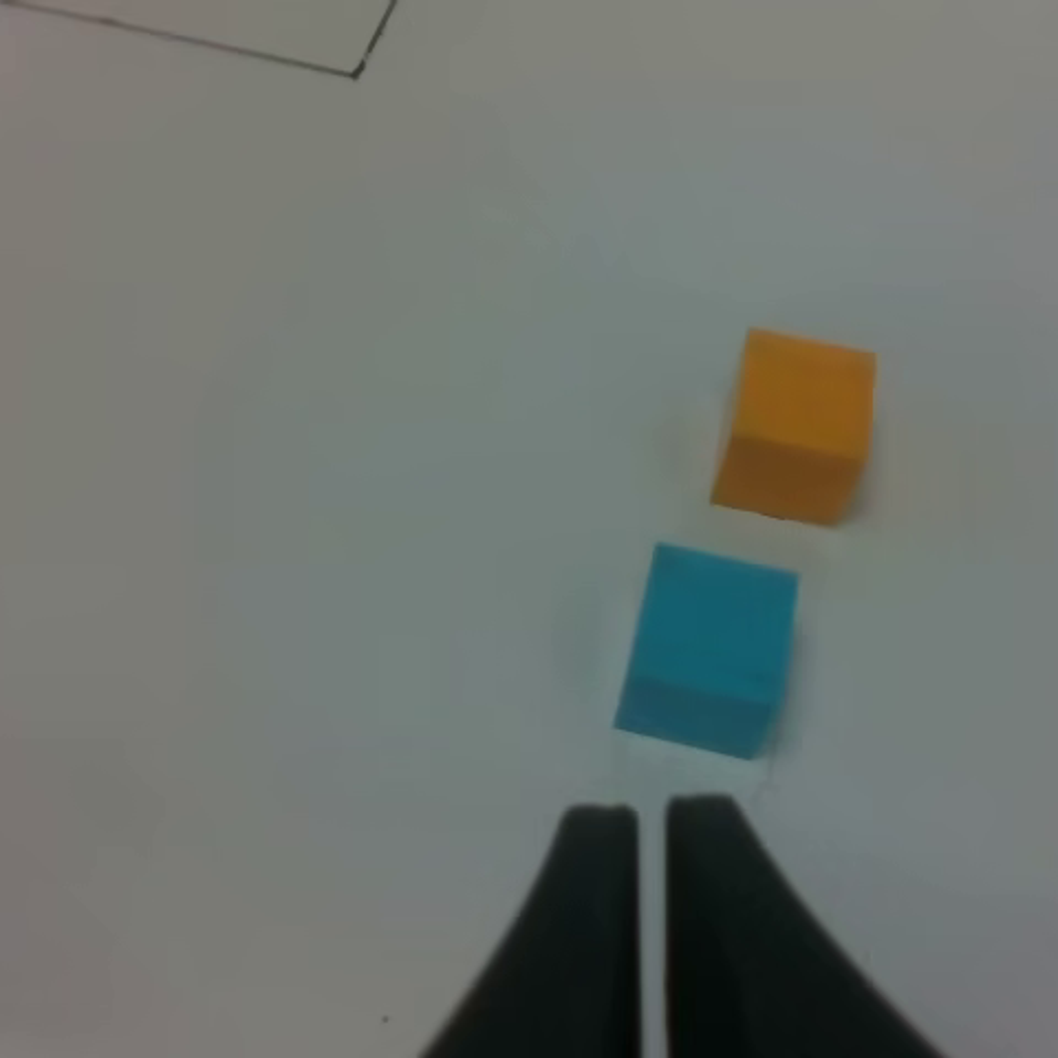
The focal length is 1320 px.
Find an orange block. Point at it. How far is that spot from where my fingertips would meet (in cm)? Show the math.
Where the fingertips would meet: pixel (637, 878), depth ≈ 12.0 cm
Orange block: pixel (803, 406), depth ≈ 38.8 cm
Forward = object depth - fingertip depth = 38.8 - 12.0 = 26.8 cm
Right of the fingertips ≈ 5.9 cm
Down from the fingertips ≈ -6.9 cm
Total distance = √(forward² + right² + down²) = √(26.8² + 5.9² + (-6.9)²) = 28.3 cm
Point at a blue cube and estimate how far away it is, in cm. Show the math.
Position in the image: (706, 682)
Opposite edges: (691, 744), (733, 561)
Apparent span = √((733 - 691)² + (744 - 561)²) = 188 px
Physical span ≈ 5.1 cm
Distance from the camera = focal length · physical span / apparent span = 1320 · 5.1 / 188 = 35.8 cm
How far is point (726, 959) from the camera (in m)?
0.088
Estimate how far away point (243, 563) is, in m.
0.387
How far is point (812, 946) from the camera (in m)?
0.090
